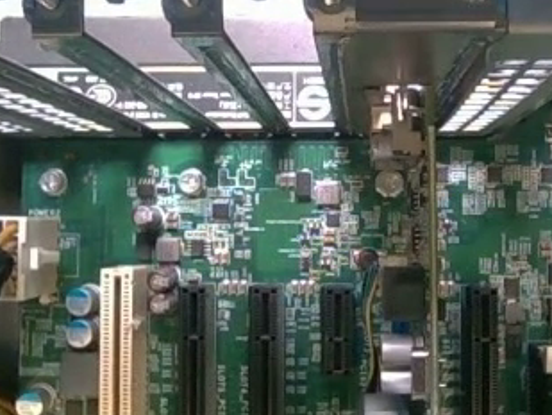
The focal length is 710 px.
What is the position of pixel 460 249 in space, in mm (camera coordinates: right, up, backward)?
(54, -12, -204)

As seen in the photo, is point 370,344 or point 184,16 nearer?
point 184,16

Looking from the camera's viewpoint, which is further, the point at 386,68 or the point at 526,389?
the point at 526,389

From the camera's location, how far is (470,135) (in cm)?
19.8

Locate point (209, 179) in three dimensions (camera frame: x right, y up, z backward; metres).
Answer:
(-0.019, 0.008, -0.213)

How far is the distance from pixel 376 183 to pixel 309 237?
0.99 inches

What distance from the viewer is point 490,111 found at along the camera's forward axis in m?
0.158

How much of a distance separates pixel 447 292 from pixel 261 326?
5.5 centimetres

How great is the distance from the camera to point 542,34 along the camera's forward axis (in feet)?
0.317

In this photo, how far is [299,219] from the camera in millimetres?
210

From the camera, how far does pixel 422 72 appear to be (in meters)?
0.121

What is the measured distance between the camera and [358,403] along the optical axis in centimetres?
20.7

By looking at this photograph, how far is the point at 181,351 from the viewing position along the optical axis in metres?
0.208

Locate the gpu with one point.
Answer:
(431, 299)

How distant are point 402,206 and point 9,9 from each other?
12.8cm

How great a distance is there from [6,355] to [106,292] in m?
0.040

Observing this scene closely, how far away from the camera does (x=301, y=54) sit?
21.2cm
